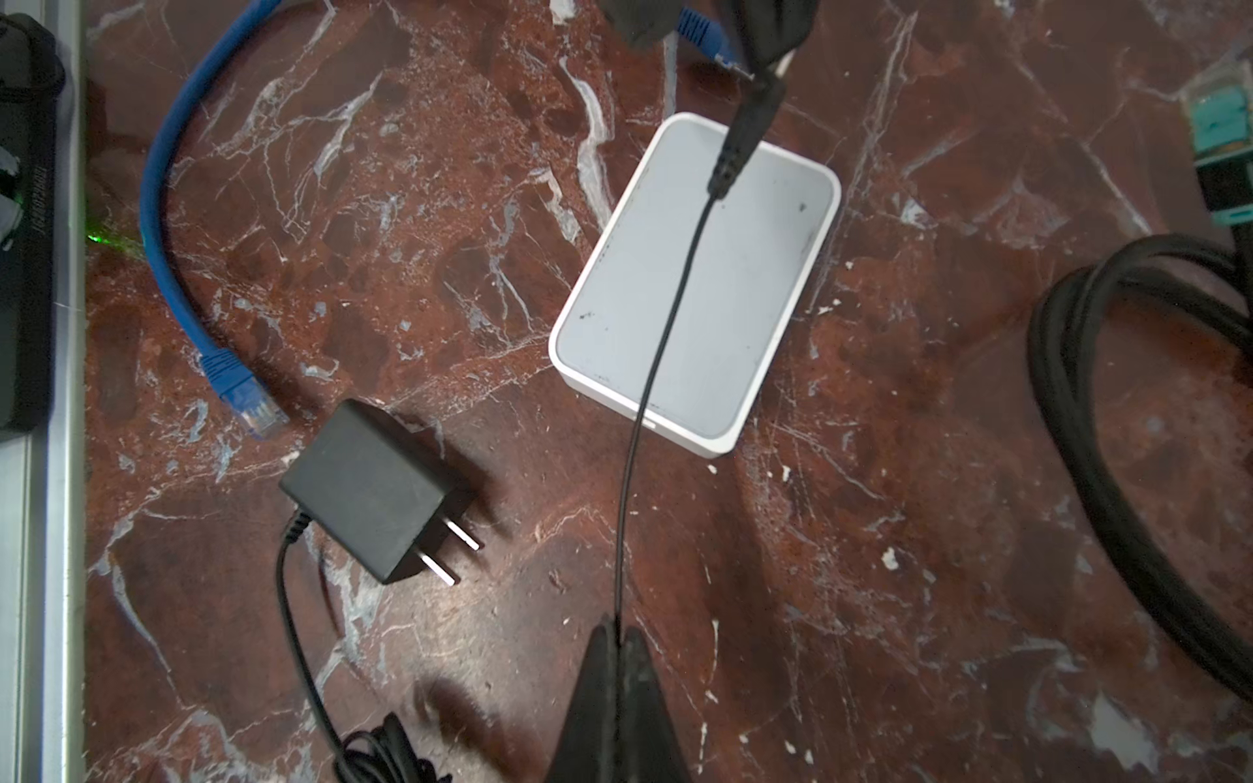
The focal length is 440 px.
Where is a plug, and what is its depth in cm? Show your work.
Position in the image: (380, 493)
Opposite edges: (315, 437), (438, 546)
Apparent size = sqrt((438 - 315)^2 + (546 - 437)^2) = 164 px
True size ≈ 5.2 cm
Depth = focal length * true size / apparent size = 440 * 5.2 / 164 = 14.0 cm
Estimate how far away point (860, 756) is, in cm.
13.9
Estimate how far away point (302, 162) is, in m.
0.199
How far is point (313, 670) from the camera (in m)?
0.155
